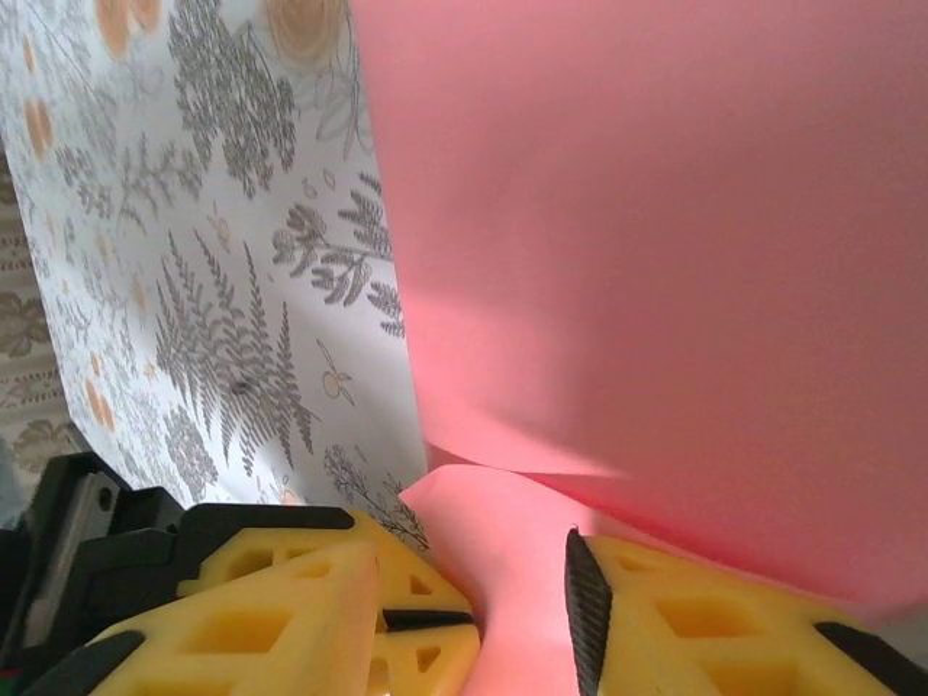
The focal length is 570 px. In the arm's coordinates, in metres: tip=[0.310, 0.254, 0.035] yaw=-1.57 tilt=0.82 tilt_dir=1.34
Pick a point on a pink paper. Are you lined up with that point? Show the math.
Pink paper: at (659, 203)
Spot straight below the gripper: (563, 507)
Error right in the image ≈ 0.015 m
Error up in the image ≈ 0.057 m
Image right, in the arm's axes = (cos(yaw), sin(yaw)) = (cos(-1.57), sin(-1.57)) = (0.001, -1.000)
Image up, in the arm's axes = (-sin(yaw), cos(yaw)) = (1.000, 0.001)
Move = error right * image right + error up * image up = 0.015 * (0.001, -1.000) + 0.057 * (1.000, 0.001) = (0.057, -0.015) m
New position = tip + move = (0.310, 0.254) + (0.057, -0.015) = (0.367, 0.239) m
Length of the move = sqrt(0.057^2 + (-0.015)^2) = 0.059 m
Lined up (within 0.02 m)? 0.059 >= 0.02, so no
